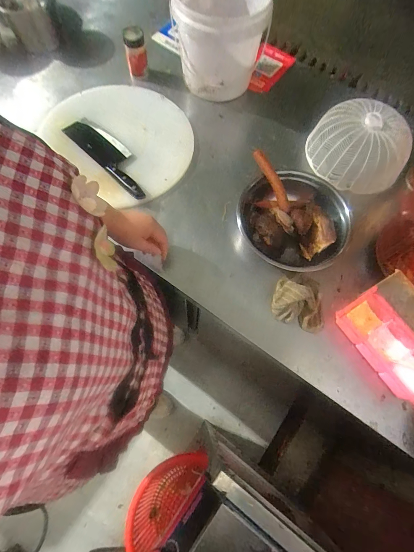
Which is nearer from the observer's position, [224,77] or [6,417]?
[6,417]

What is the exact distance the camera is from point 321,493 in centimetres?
107.4

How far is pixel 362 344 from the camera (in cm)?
59.0

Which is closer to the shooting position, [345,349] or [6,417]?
[6,417]

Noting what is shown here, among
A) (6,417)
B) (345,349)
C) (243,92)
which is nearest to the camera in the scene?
(6,417)

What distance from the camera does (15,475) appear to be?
171 mm

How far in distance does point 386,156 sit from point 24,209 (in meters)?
0.776

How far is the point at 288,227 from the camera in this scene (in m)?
0.638

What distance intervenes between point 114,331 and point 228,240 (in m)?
0.456

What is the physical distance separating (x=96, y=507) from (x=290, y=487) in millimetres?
782

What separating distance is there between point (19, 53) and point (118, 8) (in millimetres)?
376

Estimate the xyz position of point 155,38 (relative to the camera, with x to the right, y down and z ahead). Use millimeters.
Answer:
(-172, -792, 988)

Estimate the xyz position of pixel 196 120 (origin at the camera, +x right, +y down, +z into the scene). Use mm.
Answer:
(-30, -432, 820)

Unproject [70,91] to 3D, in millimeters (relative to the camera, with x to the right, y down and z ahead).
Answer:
(-385, -520, 835)

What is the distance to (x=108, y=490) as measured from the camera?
47.89 inches

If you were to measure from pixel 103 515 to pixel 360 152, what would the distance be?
1.522 metres

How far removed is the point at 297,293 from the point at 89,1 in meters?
1.176

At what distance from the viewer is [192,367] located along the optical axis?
1.331 metres

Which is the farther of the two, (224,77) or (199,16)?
(224,77)

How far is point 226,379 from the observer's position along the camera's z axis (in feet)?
4.188

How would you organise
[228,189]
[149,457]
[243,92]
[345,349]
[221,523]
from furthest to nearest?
[149,457] → [243,92] → [228,189] → [345,349] → [221,523]

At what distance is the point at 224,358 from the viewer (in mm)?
1265

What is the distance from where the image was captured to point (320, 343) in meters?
0.610
